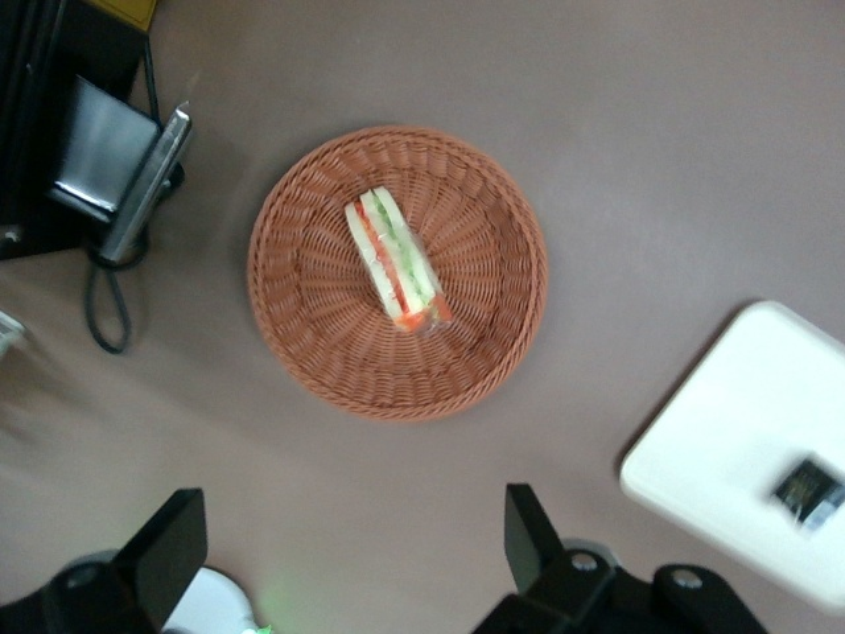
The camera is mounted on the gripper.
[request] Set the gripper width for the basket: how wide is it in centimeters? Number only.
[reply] 29.3
